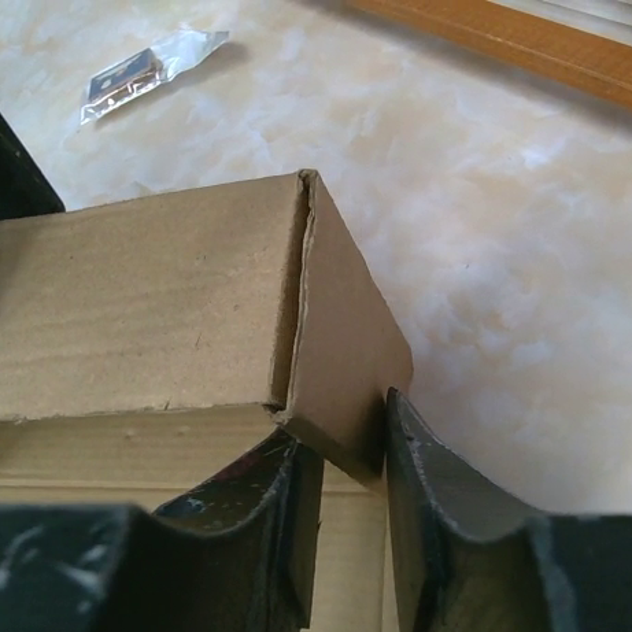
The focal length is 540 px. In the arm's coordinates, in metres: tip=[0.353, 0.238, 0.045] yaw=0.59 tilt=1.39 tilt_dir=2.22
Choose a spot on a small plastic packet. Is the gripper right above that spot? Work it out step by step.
Small plastic packet: pixel (176, 54)
Spot straight below the gripper: (356, 406)
Gap right in the picture ≈ -0.110 m
Gap up in the picture ≈ 0.223 m
Picture right, in the arm's axes = (cos(yaw), sin(yaw)) = (cos(0.59), sin(0.59)) = (0.831, 0.556)
Picture up, in the arm's axes = (-sin(yaw), cos(yaw)) = (-0.556, 0.831)
Move = gap right × picture right + gap up × picture up = -0.110 × (0.831, 0.556) + 0.223 × (-0.556, 0.831) = (-0.215, 0.124) m
Goal = tip + move = (0.353, 0.238) + (-0.215, 0.124) = (0.138, 0.362) m
Length of the move = √((-0.215)² + 0.124²) = 0.248 m
Lined up (within 0.02 m)? 0.248 ≥ 0.02, so no
